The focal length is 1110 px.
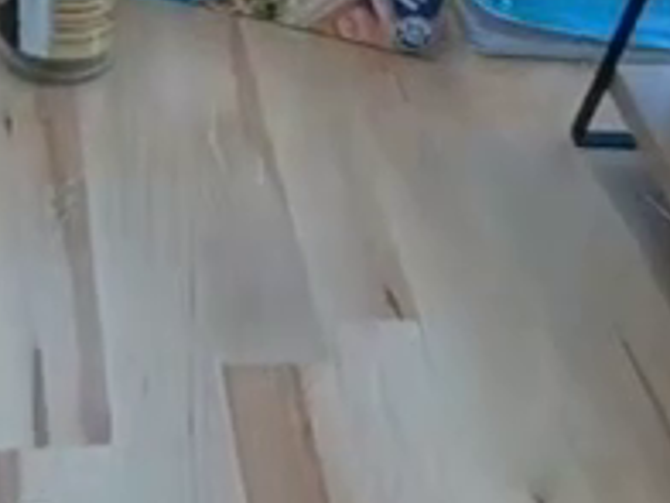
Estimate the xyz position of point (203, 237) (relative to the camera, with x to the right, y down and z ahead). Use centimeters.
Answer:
(-5.6, -0.5, 47.0)

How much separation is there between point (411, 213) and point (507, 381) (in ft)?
0.32

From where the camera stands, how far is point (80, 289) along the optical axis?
0.43m

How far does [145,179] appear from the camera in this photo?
1.600ft

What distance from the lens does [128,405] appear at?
401 millimetres

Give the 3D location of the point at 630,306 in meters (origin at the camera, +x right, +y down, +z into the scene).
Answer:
(0.130, 0.025, 0.497)

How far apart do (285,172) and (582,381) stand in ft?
0.53

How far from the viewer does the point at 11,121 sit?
1.628ft

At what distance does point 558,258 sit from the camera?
1.671 ft

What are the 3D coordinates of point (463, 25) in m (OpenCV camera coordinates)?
(0.069, -0.121, 0.622)

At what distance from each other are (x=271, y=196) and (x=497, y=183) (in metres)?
0.11

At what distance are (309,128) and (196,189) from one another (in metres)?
0.07

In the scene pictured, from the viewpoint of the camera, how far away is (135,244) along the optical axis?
458 millimetres

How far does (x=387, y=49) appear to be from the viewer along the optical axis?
23.47 inches

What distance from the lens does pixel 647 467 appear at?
433 millimetres

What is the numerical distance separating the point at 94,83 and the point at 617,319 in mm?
263

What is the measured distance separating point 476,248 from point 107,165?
168mm

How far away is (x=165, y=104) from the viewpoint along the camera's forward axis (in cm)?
52.7
